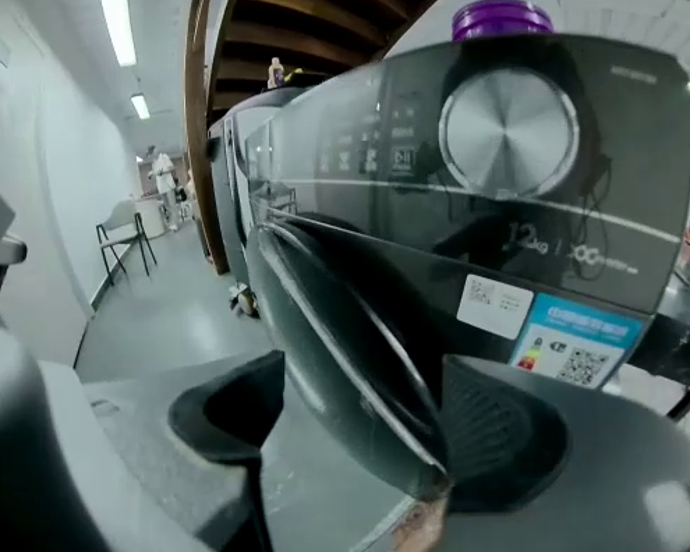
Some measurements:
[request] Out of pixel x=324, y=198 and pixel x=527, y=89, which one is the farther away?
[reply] pixel x=324, y=198
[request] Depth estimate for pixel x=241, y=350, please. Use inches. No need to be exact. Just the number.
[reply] 39
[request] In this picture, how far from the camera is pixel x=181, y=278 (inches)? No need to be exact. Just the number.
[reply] 66
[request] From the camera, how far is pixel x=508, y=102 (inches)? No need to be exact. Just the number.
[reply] 2
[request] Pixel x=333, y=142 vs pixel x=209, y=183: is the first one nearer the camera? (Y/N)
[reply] Y
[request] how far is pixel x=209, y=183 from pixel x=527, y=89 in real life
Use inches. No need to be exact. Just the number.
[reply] 72
